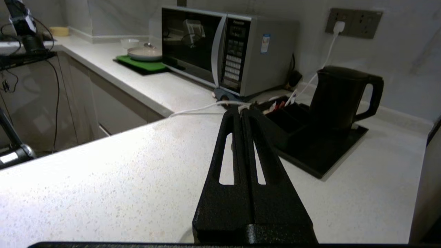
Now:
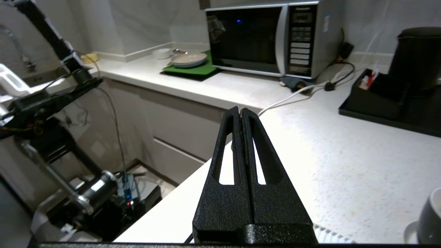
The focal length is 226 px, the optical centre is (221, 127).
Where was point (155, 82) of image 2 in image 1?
[101, 66]
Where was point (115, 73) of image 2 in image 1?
[71, 50]
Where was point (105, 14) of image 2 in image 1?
out of view
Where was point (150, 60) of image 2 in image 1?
[117, 47]
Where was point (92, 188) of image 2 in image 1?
[1, 159]
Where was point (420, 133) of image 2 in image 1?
[303, 170]
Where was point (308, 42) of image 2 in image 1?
[240, 57]
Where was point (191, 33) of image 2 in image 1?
hidden
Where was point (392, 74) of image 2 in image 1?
[312, 107]
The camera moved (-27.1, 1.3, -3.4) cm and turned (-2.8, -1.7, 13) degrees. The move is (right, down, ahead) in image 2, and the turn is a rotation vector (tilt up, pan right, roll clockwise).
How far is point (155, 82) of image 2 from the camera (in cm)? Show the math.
Same point in image 1: (101, 66)
Lens distortion: small
Without the rotation = (101, 66) rotated by (2.8, 1.7, -13) degrees = (96, 83)
Parallax in x = 96 − 155 = -59 px
Pixels from centre = 96 − 221 = -125 px
Depth = (focal length × move right − pixels from centre × move ahead) ÷ parallax = (226 × (-27.1) − (-125) × (-3.4)) ÷ (-59) = (-6124.6 − 425) ÷ (-59) = -6549.6 ÷ (-59) = 111.0 cm
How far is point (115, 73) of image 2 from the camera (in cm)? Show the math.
Same point in image 1: (71, 50)
Lens distortion: small
Without the rotation = (71, 50) rotated by (2.8, 1.7, -13) degrees = (64, 74)
Parallax in x = 64 − 115 = -51 px
Pixels from centre = 64 − 221 = -157 px
Depth = (focal length × move right − pixels from centre × move ahead) ÷ parallax = (226 × (-27.1) − (-157) × (-3.4)) ÷ (-51) = (-6124.6 − 533.8) ÷ (-51) = -6658.4 ÷ (-51) = 130.6 cm
